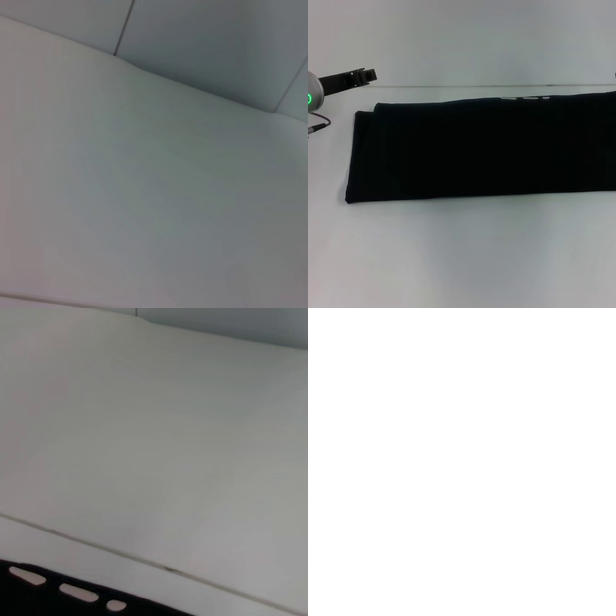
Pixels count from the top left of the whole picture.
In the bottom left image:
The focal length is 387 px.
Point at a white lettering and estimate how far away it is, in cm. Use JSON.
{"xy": [76, 592], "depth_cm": 30.1}
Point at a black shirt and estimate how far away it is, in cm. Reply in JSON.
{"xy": [5, 601], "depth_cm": 29.2}
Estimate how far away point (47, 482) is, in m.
0.404
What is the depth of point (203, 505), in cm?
38.9
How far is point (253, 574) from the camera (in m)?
0.325
